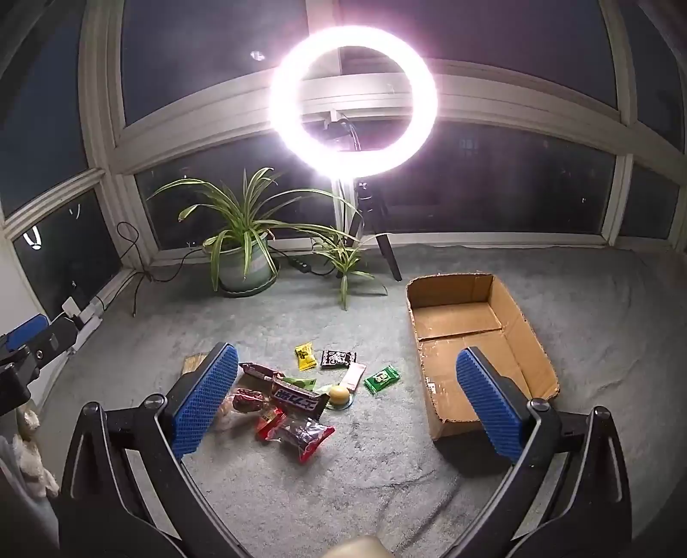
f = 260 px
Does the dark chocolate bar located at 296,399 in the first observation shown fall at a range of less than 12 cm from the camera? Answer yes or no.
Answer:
No.
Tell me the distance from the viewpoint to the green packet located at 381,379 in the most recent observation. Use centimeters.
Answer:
35 cm.
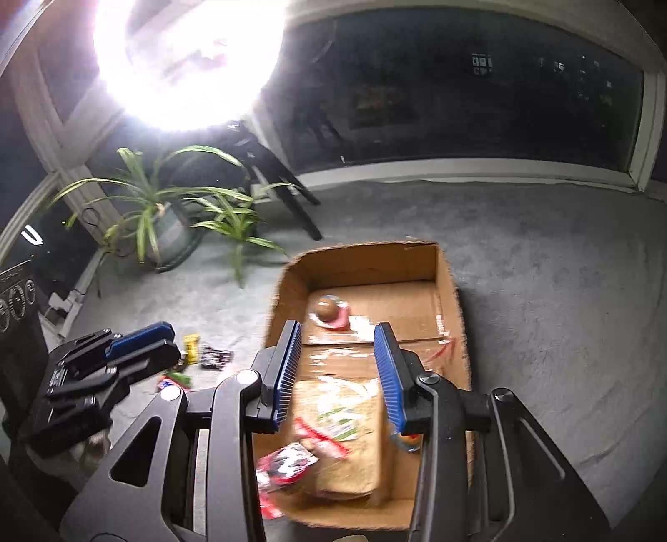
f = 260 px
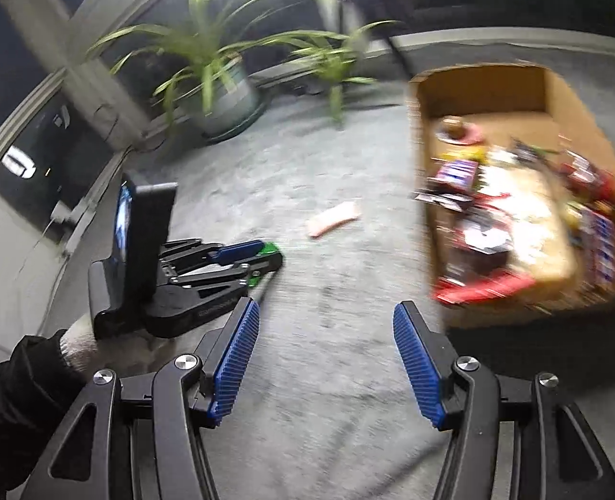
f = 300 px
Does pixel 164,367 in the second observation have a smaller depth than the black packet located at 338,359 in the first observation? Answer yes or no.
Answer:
Yes.
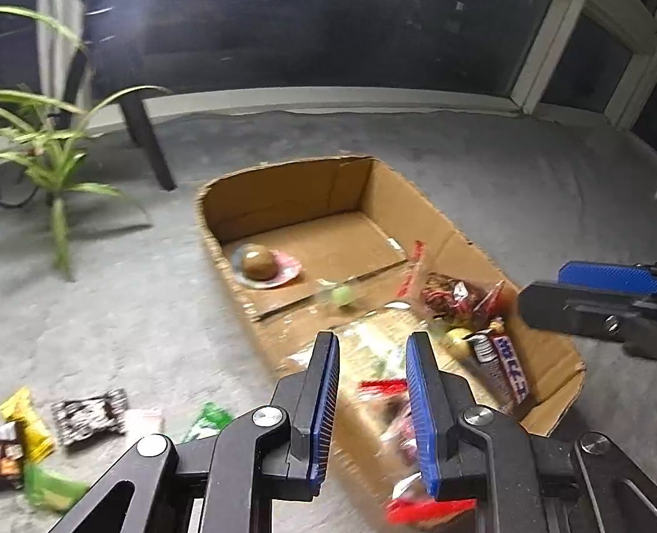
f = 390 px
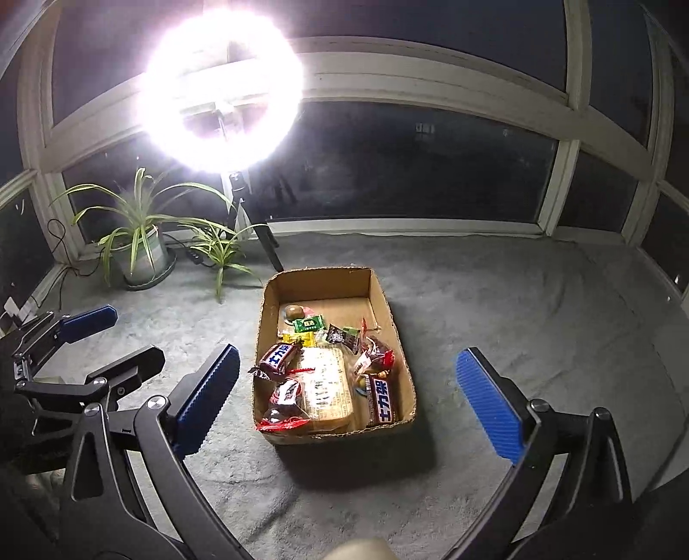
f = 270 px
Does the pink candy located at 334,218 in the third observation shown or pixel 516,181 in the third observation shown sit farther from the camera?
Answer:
The pink candy located at 334,218 in the third observation shown.
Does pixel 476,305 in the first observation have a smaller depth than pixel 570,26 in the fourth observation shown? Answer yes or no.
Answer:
Yes.
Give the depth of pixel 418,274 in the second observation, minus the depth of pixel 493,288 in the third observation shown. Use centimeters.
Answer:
16 cm.
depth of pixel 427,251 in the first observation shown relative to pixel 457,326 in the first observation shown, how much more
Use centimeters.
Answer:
22 cm.
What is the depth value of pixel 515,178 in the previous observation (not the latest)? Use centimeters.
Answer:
52 cm.
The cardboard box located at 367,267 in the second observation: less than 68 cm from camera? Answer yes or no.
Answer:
Yes.
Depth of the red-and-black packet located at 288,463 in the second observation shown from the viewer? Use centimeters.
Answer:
14 cm.
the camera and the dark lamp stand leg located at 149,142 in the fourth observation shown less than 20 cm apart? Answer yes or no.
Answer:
No.
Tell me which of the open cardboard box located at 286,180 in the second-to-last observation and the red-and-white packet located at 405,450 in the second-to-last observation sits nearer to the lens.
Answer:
The red-and-white packet.
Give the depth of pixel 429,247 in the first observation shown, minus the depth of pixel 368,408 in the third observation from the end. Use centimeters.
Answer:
45 cm.
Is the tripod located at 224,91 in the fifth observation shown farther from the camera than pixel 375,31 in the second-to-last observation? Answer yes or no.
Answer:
No.
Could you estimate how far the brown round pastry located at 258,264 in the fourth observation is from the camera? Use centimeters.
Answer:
28 cm.
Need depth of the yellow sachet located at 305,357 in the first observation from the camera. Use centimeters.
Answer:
39 cm.
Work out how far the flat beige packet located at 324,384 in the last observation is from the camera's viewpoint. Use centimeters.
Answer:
29 cm.
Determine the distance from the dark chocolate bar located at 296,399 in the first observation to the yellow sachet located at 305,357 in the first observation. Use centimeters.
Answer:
9 cm.
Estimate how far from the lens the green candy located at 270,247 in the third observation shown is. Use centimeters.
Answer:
30 cm.
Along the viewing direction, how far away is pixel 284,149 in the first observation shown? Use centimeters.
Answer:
57 cm.
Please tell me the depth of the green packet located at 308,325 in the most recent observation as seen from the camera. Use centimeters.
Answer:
40 cm.
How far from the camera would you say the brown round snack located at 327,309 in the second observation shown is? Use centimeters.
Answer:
28 cm.
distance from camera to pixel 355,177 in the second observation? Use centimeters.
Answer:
46 cm.
